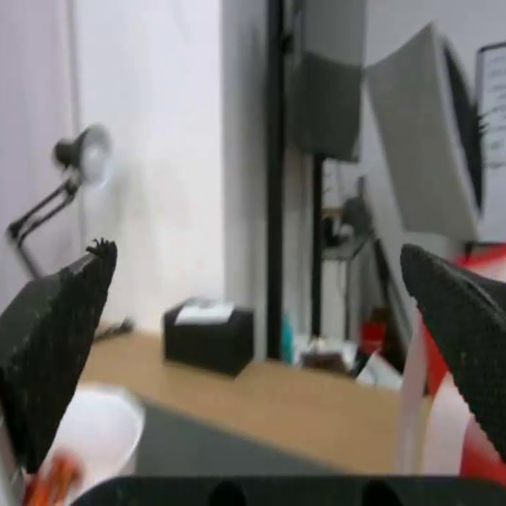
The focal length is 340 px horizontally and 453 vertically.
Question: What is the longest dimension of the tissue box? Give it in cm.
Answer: 22.4 cm

